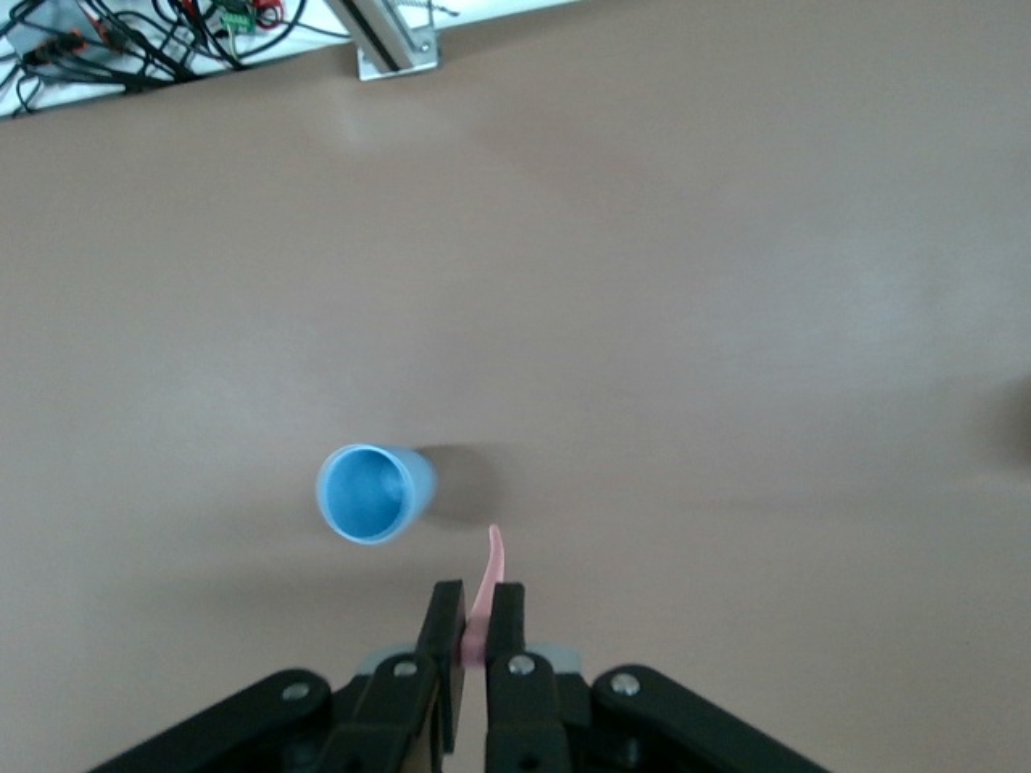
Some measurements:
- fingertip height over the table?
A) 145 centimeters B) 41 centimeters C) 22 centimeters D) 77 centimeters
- B
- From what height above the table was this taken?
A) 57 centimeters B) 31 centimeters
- A
